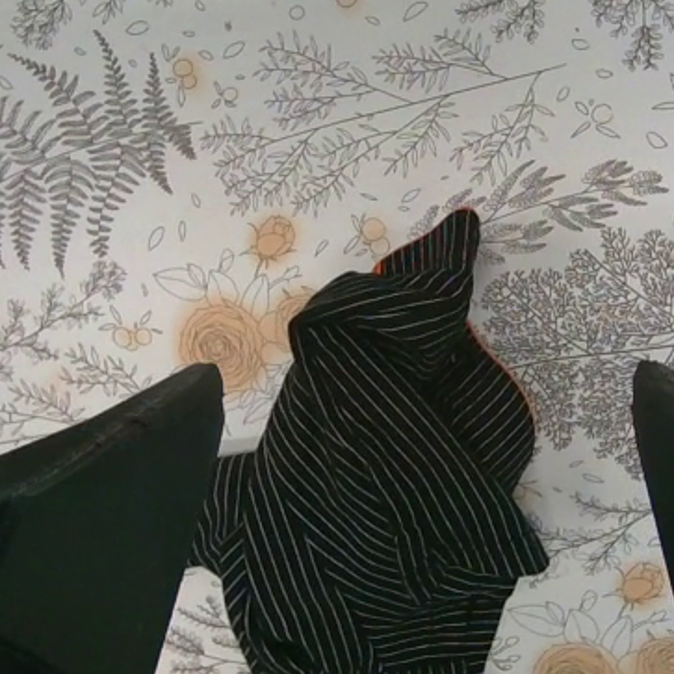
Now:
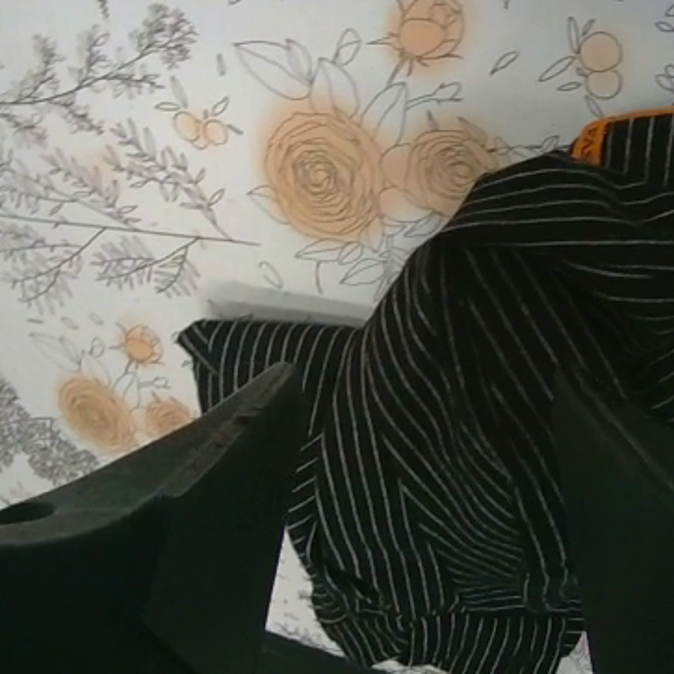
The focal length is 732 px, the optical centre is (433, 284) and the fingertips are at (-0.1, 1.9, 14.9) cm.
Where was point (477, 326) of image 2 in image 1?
[326, 374]
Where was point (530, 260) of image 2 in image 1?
[345, 328]
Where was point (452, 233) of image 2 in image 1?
[299, 319]
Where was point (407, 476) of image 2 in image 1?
[310, 530]
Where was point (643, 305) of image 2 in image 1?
[409, 329]
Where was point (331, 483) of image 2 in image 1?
[257, 554]
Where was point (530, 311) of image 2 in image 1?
[354, 360]
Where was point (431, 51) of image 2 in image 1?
[277, 250]
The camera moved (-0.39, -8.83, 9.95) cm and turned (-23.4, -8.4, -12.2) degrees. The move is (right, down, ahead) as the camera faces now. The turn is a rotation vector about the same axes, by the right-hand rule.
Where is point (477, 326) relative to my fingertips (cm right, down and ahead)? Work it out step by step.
Same point in image 1: (326, 374)
Lens distortion: small
Corrected for the turn = (326, 374) rotated by (23.4, 8.4, 12.2) degrees = (449, 57)
Disparity in y = 57 - 326 = -269 px
Pixels from centre = 57 - 284 = -227 px
Depth = (focal length * move down - pixels from centre * move ahead) / disparity = (732 * (-8.83) - (-227) * 9.95) / (-269) = (-6463.56 - (-2258.65)) / (-269) = -4204.91 / (-269) = 15.6 cm
Right of the camera = (x - centre x) * depth / focal length = (477 - 433) * 15.6 / 732 = 0.9 cm
Down from the camera = (y - centre y) * depth / focal length = (326 - 284) * 15.6 / 732 = 0.9 cm
Offset = (right, down, depth) - fingertips = (0.9, 0.9, 15.6) - (-0.1, 1.9, 14.9) = (1.0, -1.0, 0.7) cm
If I closed now, would that point be between the fingertips? maybe
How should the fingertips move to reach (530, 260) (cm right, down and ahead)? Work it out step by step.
Same point in image 1: (345, 328)
Lens distortion: small
Corrected for the turn = (345, 328) rotated by (23.4, 8.4, 12.2) degrees = (477, 11)
Disparity in y = 11 - 260 = -249 px
Pixels from centre = 11 - 284 = -273 px
Depth = (focal length * move down - pixels from centre * move ahead) / disparity = (732 * (-8.83) - (-273) * 9.95) / (-249) = (-6463.56 - (-2716.35)) / (-249) = -3747.21 / (-249) = 15.0 cm
Right of the camera = (x - centre x) * depth / focal length = (530 - 433) * 15.0 / 732 = 2.0 cm
Down from the camera = (y - centre y) * depth / focal length = (260 - 284) * 15.0 / 732 = -0.5 cm
Offset = (right, down, depth) - fingertips = (2.0, -0.5, 15.0) - (-0.1, 1.9, 14.9) = (2.1, -2.4, 0.1) cm
If I closed now, would that point be between the fingertips? no
